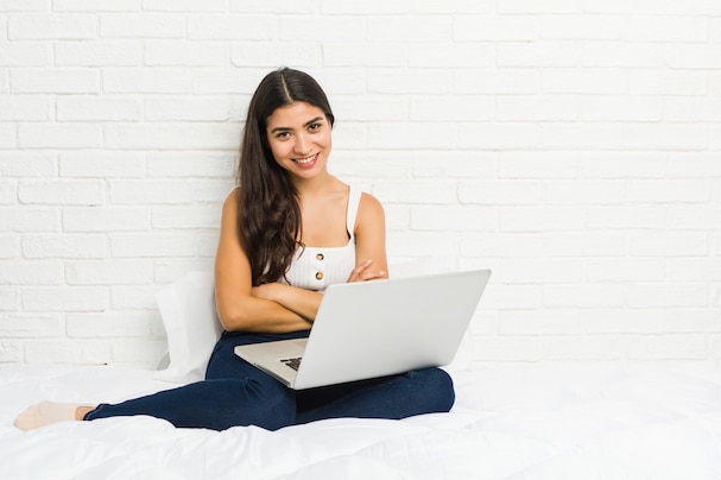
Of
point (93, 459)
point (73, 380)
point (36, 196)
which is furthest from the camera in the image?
point (36, 196)

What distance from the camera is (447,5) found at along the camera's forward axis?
2372 mm

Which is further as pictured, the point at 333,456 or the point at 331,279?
the point at 331,279

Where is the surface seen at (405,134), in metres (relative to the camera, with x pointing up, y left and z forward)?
(0.32, -0.14, 2.41)

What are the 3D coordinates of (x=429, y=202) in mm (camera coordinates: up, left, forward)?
(116, -213, 2438)

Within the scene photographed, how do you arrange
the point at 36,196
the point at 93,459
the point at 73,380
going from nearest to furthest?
the point at 93,459
the point at 73,380
the point at 36,196

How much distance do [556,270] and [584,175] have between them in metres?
0.31

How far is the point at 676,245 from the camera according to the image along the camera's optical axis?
2.49 m

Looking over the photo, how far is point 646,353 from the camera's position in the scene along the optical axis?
99.6 inches

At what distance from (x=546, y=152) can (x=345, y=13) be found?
749 millimetres

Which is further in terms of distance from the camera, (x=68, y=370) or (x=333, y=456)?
(x=68, y=370)

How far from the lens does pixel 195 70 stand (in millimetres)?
2366

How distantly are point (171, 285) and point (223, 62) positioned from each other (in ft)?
2.31

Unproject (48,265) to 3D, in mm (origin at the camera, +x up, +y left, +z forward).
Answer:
(-78, 960, 2424)

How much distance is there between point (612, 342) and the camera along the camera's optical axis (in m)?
2.52

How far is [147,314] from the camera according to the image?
2.45 m

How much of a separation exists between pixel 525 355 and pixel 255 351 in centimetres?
102

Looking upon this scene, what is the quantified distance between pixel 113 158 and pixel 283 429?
1181 millimetres

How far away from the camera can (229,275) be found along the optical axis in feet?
6.77

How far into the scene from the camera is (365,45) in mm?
2374

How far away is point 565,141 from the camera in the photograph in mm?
2434

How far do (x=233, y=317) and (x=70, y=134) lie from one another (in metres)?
0.84

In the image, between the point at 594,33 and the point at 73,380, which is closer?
the point at 73,380
